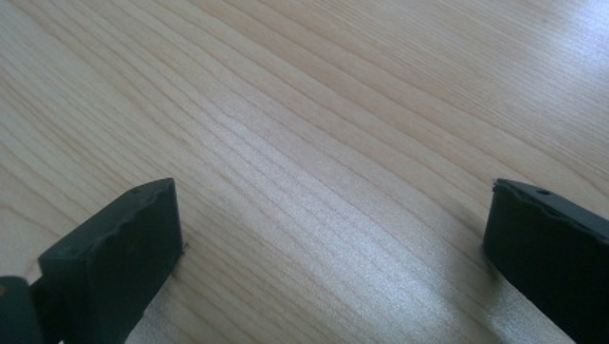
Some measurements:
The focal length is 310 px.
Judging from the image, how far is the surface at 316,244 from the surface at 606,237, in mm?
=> 67
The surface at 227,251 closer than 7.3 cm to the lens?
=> No
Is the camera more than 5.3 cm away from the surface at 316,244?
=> Yes
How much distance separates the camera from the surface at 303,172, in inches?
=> 4.3
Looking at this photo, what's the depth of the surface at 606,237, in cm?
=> 5.7
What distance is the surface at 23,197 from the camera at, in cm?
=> 10.5
